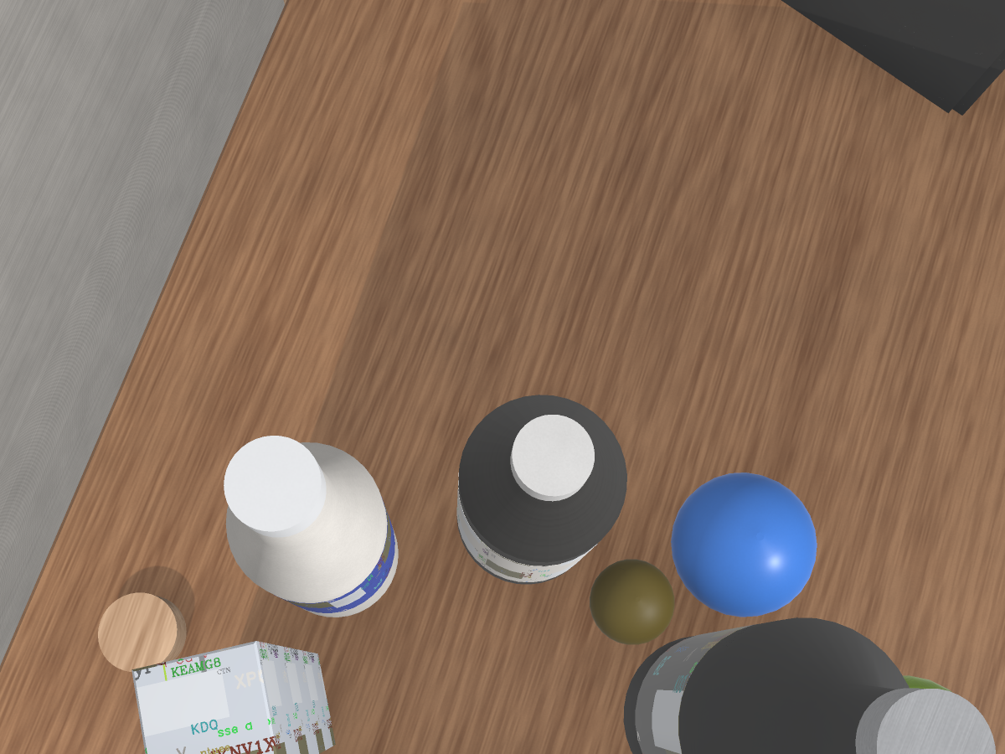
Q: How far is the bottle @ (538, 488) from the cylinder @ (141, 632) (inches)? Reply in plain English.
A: The vector from the bottle @ (538, 488) to the cylinder @ (141, 632) has a length of 9.2in.
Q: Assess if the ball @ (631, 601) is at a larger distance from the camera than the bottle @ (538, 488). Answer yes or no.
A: Yes
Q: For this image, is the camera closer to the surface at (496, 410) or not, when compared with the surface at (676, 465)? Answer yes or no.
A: Yes
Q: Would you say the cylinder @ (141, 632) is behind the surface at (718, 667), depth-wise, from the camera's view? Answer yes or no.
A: Yes
